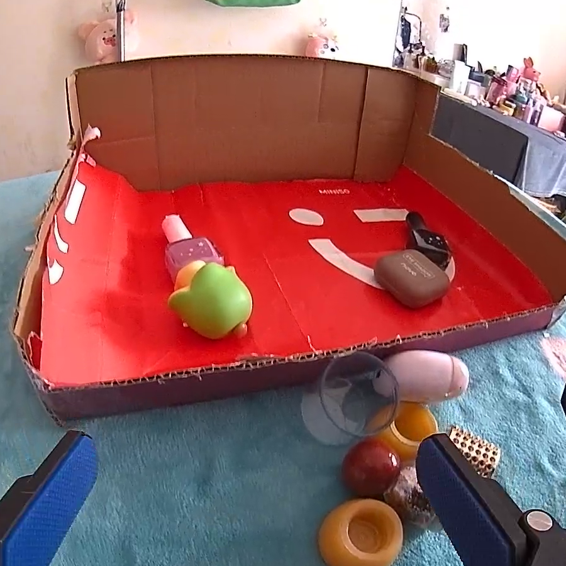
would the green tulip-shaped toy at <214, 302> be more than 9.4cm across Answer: No.
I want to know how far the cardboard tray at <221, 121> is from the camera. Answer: About 32.7cm.
